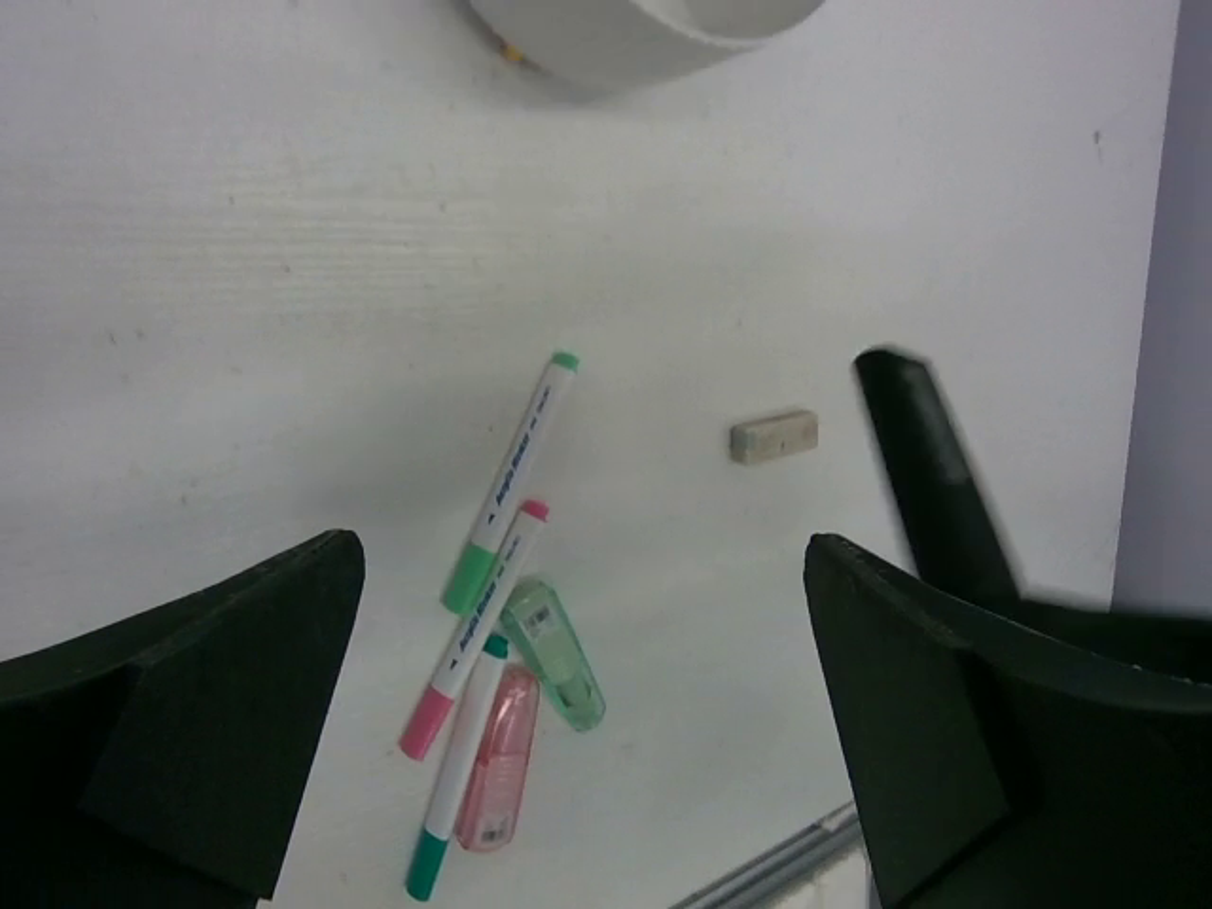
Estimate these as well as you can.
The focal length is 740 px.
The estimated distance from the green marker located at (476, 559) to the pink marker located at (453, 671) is 51 millimetres.
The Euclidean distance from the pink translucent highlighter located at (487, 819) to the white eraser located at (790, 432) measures 246 millimetres.
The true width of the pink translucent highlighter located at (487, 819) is 22 millimetres.
